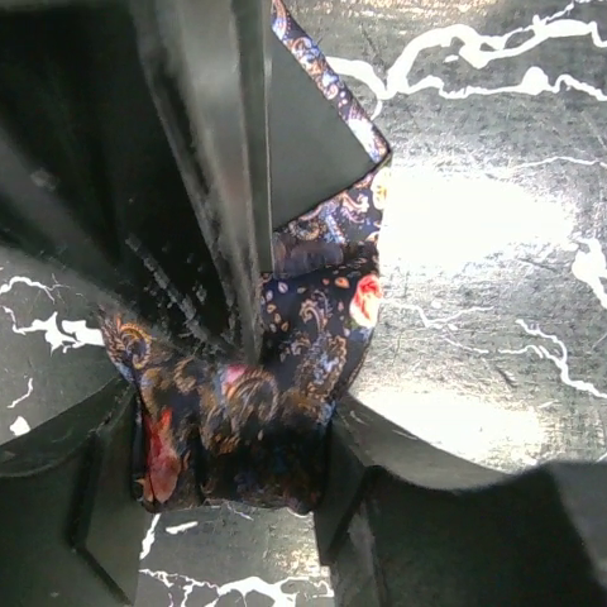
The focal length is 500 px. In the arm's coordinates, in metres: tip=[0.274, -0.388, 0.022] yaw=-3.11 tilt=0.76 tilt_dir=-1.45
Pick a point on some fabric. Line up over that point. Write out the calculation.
Fabric: pixel (228, 430)
Spot straight below the gripper: (233, 372)
Gap right in the image: about 0.002 m
Gap up in the image: about -0.003 m
Image right, in the arm's axes = (cos(yaw), sin(yaw)) = (cos(-3.11), sin(-3.11)) = (-1.000, -0.032)
Image up, in the arm's axes = (-sin(yaw), cos(yaw)) = (0.032, -1.000)
Move = gap right * image right + gap up * image up = 0.002 * (-1.000, -0.032) + (-0.003) * (0.032, -1.000) = (-0.002, 0.003) m
Target = tip + move = (0.274, -0.388) + (-0.002, 0.003) = (0.272, -0.385) m
Length of the move = sqrt((-0.002)^2 + 0.003^2) = 0.004 m
Lined up to begin with (within 0.02 m)? 0.004 < 0.02, so yes
